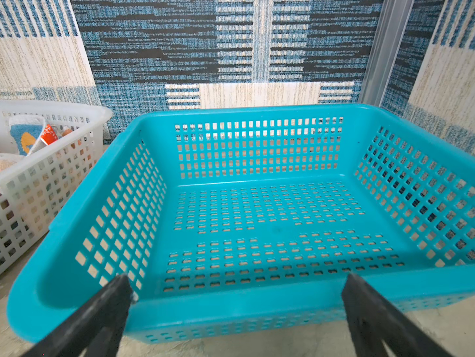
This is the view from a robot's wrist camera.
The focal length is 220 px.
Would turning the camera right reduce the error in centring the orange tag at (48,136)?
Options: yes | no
no
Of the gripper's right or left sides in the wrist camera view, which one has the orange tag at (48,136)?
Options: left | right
left
